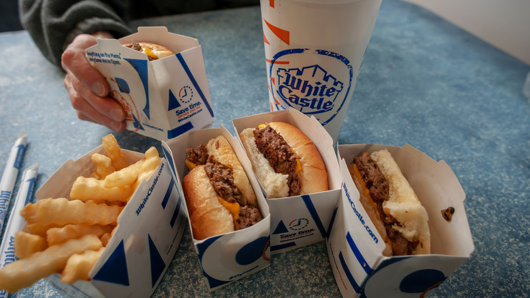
The direct distance between the white and blue carton at column 232, row 244 and the hamburger bun at column 392, row 205 works out to 9.4 centimeters.
The camera sees the carton flap at column 429, row 194 at a depth of 20.3 centimeters.
Width-wise, the crinkle-cut french fry at column 69, row 213 comes in at 1.1 centimeters.
